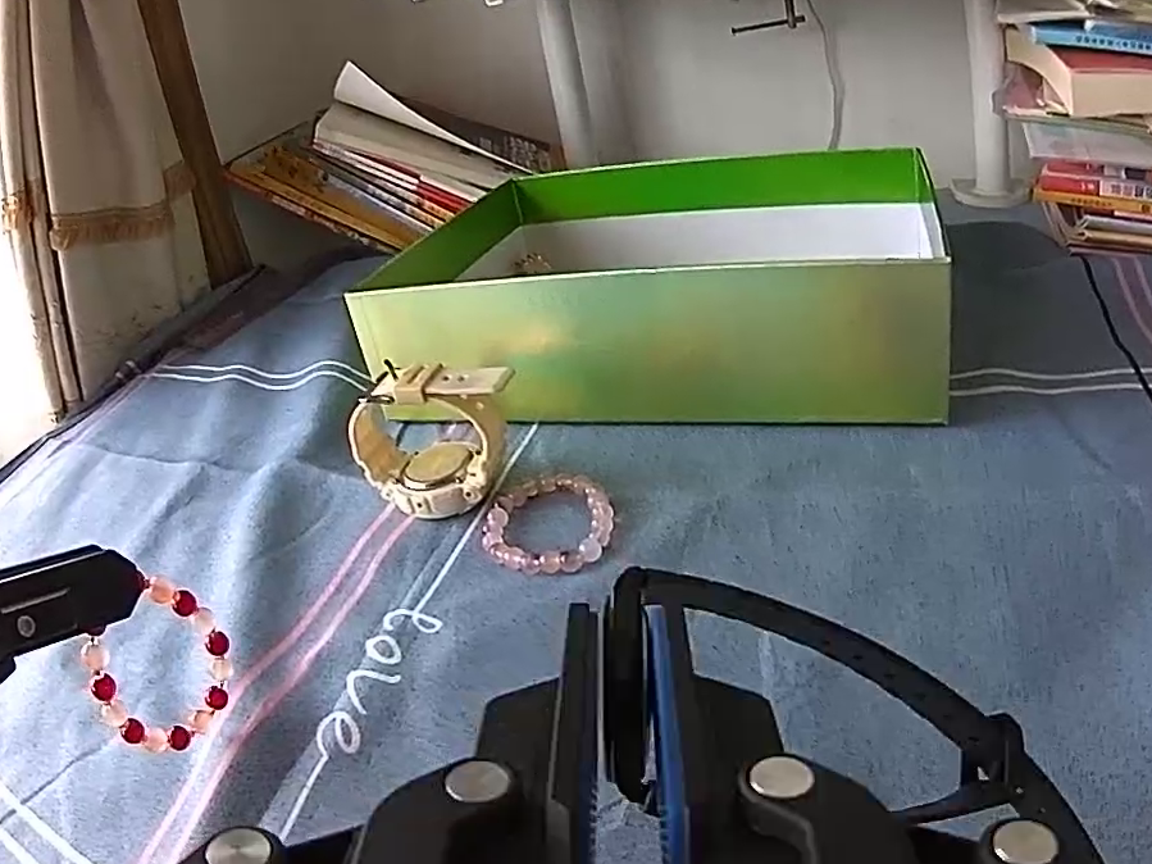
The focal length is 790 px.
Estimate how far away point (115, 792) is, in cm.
20.3
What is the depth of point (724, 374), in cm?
32.5
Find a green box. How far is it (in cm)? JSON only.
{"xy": [772, 289], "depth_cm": 29.9}
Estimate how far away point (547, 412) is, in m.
0.362
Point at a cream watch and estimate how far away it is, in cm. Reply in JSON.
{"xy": [437, 480], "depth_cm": 31.1}
